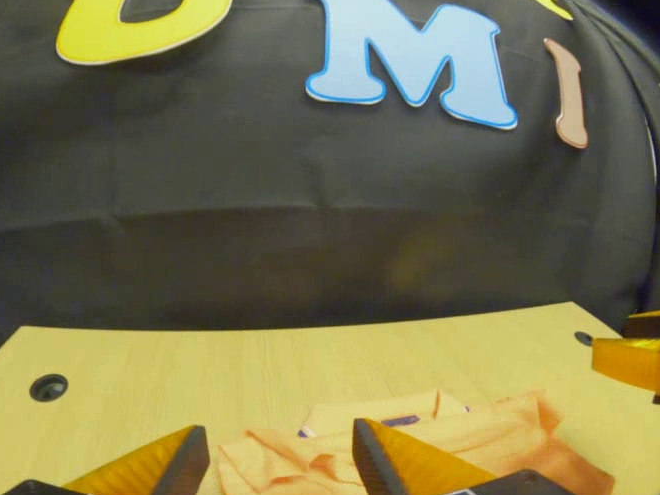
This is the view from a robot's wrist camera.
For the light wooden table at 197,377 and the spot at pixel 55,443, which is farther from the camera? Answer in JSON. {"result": "light wooden table at 197,377"}
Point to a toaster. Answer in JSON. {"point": null}
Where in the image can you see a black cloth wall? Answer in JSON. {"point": [257, 217]}
